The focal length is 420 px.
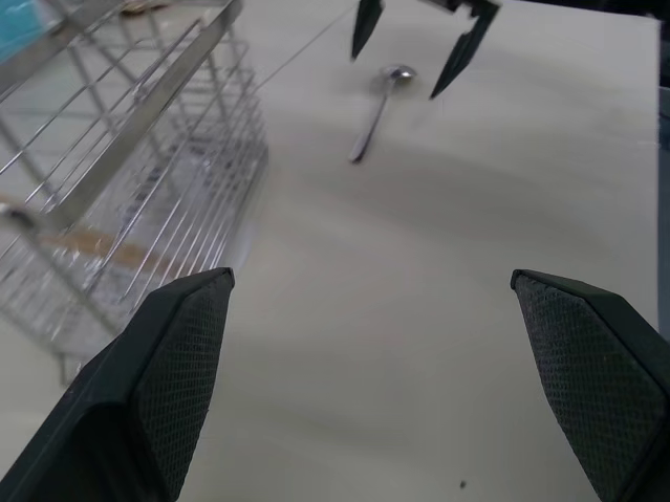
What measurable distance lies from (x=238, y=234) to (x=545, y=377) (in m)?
0.242

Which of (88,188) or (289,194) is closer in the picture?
(88,188)

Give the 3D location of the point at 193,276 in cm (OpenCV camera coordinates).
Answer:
(-3.1, 0.6, 9.2)

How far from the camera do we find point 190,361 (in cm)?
7.4

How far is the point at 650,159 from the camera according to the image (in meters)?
0.350

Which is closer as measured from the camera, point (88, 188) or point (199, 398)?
point (199, 398)

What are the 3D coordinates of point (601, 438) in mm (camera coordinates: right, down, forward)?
(45, 32, 69)

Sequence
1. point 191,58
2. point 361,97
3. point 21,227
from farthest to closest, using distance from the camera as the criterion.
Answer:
point 361,97, point 191,58, point 21,227

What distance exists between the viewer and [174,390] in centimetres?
6.7

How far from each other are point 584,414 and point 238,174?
0.939 ft

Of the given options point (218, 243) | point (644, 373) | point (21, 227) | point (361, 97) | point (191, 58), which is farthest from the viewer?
point (361, 97)

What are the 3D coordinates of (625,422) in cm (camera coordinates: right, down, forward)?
(4.5, 2.6, 6.3)

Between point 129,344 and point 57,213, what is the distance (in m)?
0.099

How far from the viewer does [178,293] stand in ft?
0.249

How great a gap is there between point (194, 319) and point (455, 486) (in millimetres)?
122

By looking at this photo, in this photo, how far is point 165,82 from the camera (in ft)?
0.608

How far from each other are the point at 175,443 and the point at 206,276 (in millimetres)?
36

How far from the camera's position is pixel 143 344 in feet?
0.208

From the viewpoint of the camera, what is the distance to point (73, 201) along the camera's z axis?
0.142 m

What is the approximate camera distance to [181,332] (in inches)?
2.79

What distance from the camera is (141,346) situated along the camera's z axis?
0.207 feet

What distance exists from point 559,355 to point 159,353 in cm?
7.5

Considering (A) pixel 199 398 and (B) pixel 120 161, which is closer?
(A) pixel 199 398
